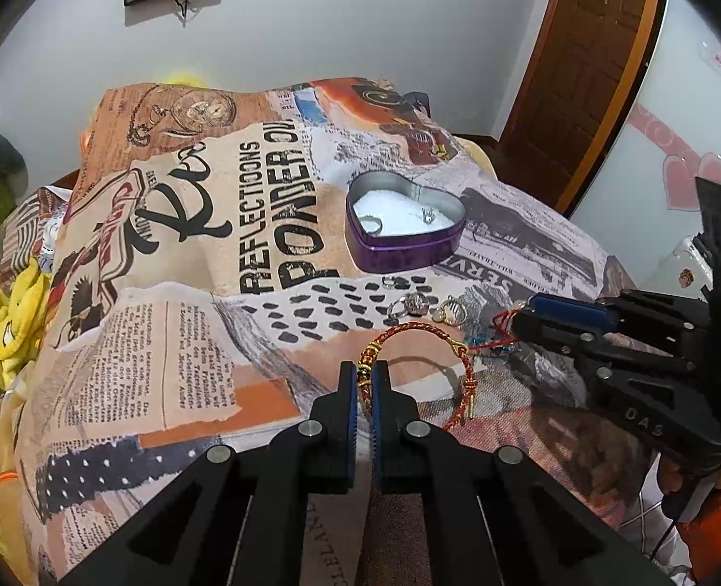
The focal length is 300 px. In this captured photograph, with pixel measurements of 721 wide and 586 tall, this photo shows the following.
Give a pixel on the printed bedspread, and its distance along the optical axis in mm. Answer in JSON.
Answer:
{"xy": [182, 352], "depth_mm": 128}

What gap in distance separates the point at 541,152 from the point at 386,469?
7.096 feet

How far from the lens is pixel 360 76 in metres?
1.210

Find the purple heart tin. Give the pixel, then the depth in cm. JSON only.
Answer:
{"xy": [404, 253], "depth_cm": 21.0}

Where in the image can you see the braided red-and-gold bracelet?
(416, 330)

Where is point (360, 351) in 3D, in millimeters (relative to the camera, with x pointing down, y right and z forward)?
(34, 0, 167)

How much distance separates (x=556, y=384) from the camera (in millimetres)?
163

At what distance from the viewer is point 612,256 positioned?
27.9 cm

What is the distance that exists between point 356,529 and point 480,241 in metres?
0.242

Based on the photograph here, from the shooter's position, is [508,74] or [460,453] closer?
[460,453]

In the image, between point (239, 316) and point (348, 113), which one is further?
point (348, 113)

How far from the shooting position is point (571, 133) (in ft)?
4.244

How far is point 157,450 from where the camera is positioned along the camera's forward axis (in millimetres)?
91

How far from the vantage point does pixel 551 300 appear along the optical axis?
15.2 centimetres

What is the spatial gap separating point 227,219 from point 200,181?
66 mm

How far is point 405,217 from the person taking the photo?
23.6 centimetres

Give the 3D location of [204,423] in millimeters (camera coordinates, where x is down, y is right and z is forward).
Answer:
(55, -66, 105)

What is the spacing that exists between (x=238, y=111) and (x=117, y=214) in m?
0.339

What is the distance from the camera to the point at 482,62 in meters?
1.335

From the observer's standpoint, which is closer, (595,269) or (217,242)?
(217,242)
